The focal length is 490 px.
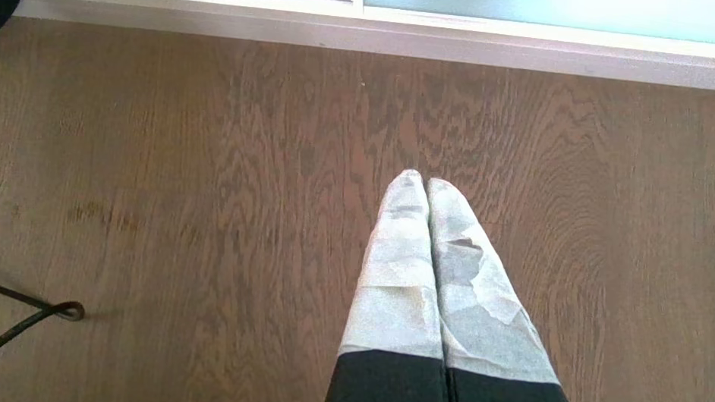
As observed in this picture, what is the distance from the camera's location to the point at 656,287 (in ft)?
2.108

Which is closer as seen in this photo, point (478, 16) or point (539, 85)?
point (478, 16)

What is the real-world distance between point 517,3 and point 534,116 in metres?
0.180

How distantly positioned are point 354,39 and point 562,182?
0.352 m

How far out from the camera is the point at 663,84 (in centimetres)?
70.3

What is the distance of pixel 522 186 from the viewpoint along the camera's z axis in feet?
2.204

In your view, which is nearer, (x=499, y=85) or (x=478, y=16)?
(x=478, y=16)

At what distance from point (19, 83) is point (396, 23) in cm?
51.7

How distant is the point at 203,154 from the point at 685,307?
0.684 metres

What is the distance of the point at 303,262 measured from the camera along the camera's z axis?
2.100 feet

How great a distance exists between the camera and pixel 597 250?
2.145ft

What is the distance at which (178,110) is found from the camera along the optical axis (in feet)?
2.223

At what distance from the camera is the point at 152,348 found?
0.619 metres

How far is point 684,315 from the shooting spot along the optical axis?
2.078 feet

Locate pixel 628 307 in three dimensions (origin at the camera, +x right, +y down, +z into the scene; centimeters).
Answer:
(36.6, 14.4, 63.6)

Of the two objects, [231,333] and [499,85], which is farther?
[499,85]

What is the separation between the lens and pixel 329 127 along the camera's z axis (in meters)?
0.676

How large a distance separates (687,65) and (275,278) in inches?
24.35

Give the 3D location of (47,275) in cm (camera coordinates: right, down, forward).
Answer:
(-39.7, 9.6, 63.6)

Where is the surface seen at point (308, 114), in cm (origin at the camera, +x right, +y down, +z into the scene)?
(-6.6, -11.7, 67.8)

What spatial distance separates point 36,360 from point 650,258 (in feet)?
2.671
